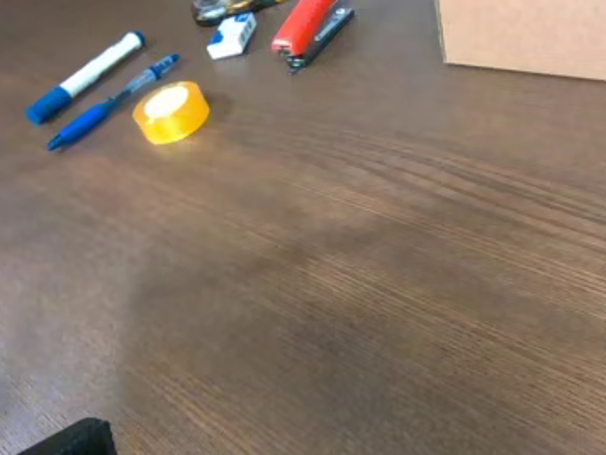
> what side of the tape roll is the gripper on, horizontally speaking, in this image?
right
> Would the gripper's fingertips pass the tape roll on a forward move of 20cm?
no
